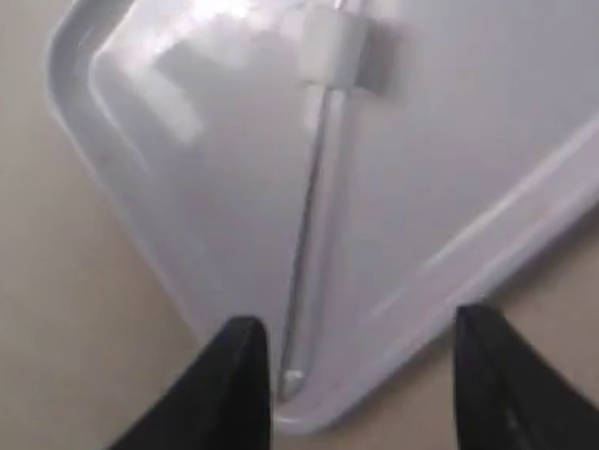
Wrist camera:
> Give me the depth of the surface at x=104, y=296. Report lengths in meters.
0.342
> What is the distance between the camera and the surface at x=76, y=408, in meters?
0.358
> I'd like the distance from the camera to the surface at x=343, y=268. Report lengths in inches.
10.7
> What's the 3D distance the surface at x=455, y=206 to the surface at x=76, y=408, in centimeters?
20.4
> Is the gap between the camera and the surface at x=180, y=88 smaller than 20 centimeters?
No
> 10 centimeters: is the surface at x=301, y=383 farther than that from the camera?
Yes
